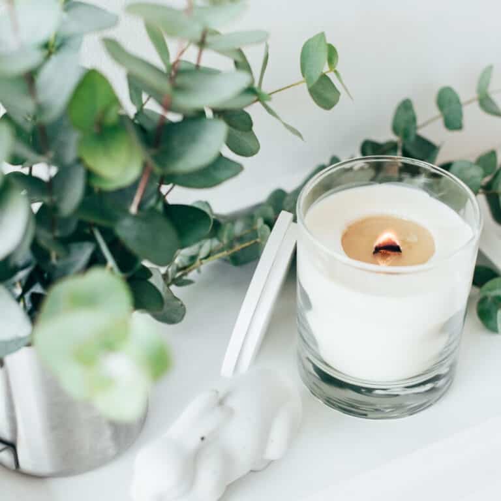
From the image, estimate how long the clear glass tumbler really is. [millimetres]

about 122 mm

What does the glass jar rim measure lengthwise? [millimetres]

about 86 mm

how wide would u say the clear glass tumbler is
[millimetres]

about 79 mm

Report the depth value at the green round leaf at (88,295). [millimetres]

about 394 mm

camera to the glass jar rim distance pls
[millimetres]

about 512 mm

